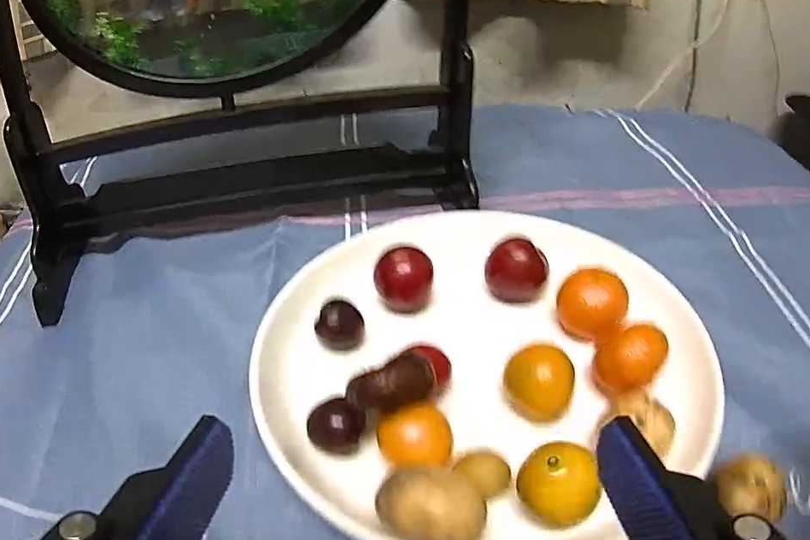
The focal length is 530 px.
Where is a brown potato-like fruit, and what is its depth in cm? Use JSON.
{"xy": [434, 509], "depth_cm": 18.4}
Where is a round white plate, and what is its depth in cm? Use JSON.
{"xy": [481, 331], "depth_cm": 31.9}
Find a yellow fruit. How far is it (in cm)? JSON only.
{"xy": [557, 482], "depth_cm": 19.9}
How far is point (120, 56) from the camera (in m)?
0.309
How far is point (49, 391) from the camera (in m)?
0.277
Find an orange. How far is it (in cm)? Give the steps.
Position in the image: (590, 304)
Edges: (583, 338), (600, 268)
Size in the image = √((600 − 583)² + (338 − 268)²) = 72 px
Real size ≈ 4.2 cm
Distance from the camera = focal length × real size ÷ size in the image = 530 × 4.2 ÷ 72 = 30.9 cm
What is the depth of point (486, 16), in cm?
93.7
